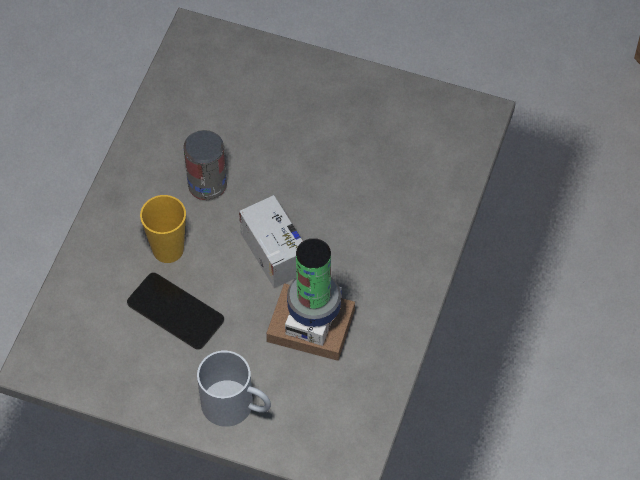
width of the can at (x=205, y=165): 0.06 meters
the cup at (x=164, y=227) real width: 0.06 meters
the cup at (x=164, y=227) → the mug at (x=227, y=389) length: 0.31 meters
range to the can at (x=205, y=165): 2.96 meters
